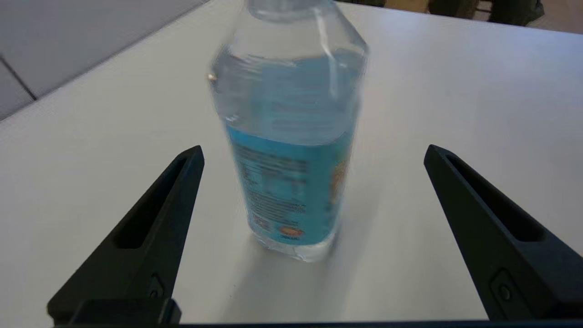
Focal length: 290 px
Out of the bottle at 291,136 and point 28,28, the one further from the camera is point 28,28.
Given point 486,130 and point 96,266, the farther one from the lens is point 486,130.
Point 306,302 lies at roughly 17.6 centimetres from the camera.
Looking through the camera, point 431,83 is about 32.9 centimetres away.
